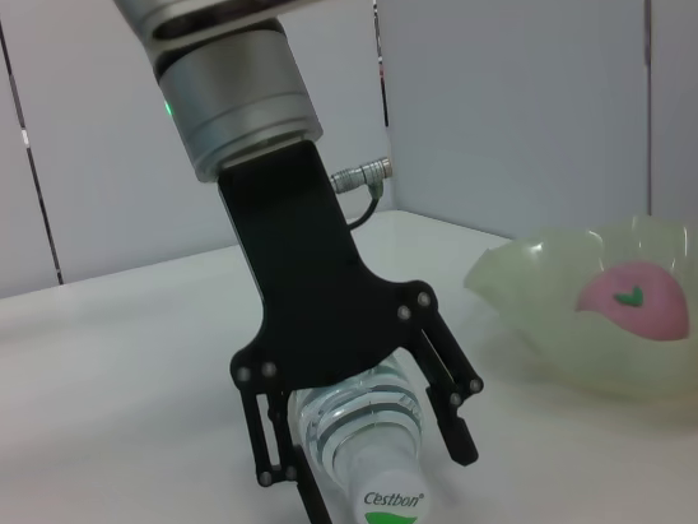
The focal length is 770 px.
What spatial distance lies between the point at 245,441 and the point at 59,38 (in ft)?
1.650

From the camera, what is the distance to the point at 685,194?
565 mm

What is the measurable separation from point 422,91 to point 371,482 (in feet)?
1.988

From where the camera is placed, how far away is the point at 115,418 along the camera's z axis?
477 millimetres

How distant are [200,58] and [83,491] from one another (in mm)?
241

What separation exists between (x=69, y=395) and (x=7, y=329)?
189 mm

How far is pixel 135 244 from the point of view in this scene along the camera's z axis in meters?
0.828

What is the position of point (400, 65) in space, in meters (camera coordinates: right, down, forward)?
(0.058, -0.219, 0.866)

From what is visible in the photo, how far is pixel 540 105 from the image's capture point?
0.680 meters

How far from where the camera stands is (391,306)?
306 mm

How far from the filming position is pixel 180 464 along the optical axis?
16.29 inches

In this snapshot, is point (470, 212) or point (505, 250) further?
point (470, 212)

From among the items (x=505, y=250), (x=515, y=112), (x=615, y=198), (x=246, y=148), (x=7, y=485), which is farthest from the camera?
(x=515, y=112)

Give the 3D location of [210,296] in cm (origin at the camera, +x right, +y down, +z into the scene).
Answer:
(-12.4, 3.1, 69.3)

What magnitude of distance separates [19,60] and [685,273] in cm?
61.6

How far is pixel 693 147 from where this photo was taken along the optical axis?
551mm

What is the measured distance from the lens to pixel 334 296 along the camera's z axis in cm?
30.0

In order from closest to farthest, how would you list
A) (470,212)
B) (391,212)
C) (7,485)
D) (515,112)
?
(7,485), (515,112), (470,212), (391,212)

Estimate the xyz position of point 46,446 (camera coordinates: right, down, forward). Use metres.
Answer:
(-0.176, 0.108, 0.451)

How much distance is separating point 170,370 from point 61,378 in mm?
79

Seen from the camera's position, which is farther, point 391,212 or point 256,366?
point 391,212

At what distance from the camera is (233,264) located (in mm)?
790
